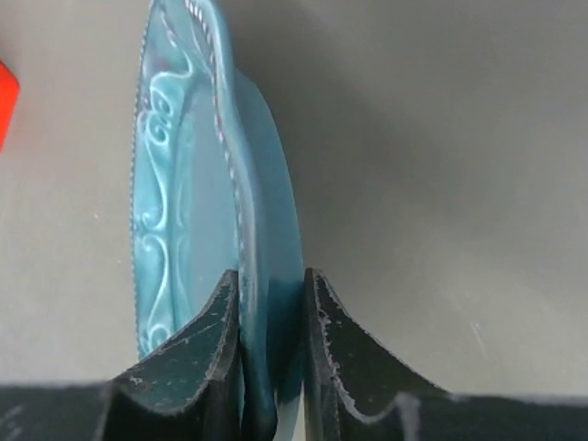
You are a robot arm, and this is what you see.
Question: More than 57 centimeters between the camera and the teal scalloped plate located at column 177, row 206? (yes/no)
Answer: no

Question: Less than 10 centimeters from the camera: is that where the surface at column 466, row 181 is? (yes/no)
Answer: no

Question: What's the depth to the surface at column 357, row 333? Reply in plain English.
Answer: Maybe 9.9 centimeters.

Question: Guess how far the surface at column 417, row 252 is from the lens. Reply in plain English.
Answer: 19.9 centimeters, roughly.

Question: depth from camera for the surface at column 304, row 197
Reply in plain English.
Answer: Close to 22.0 centimeters.

Question: how far the surface at column 351, row 291 from the teal scalloped plate located at column 177, row 206
Reply in plain English.
Answer: About 8.6 centimeters apart.

